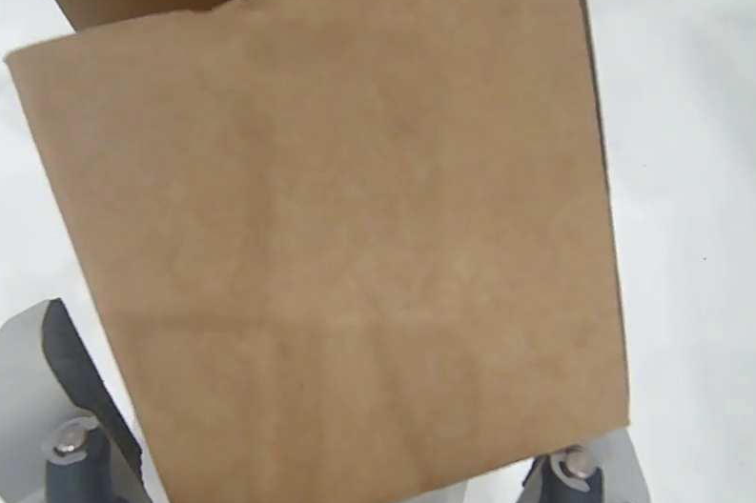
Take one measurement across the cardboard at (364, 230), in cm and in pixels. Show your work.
True size ≈ 7.7 cm
Edges: (98, 309), (602, 160)
Size in the image = √((602 - 98)² + (309 - 160)²) = 526 px
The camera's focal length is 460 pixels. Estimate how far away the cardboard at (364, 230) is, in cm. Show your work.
Distance from the camera = focal length × true size / size in the image = 460 × 7.7 / 526 = 6.7 cm
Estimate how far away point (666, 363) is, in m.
0.159
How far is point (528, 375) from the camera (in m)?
0.073
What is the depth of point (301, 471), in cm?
7.0
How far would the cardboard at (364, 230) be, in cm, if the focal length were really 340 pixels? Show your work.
Distance from the camera = focal length × true size / size in the image = 340 × 7.7 / 526 = 5.0 cm
